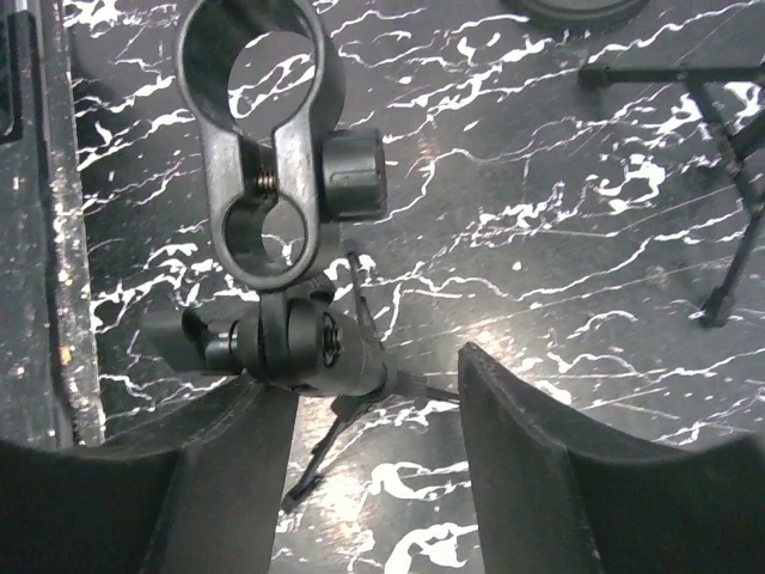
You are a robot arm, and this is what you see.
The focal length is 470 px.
Is the gap between the fingertips and the tripod @ (739,144) smaller than 10 cm? No
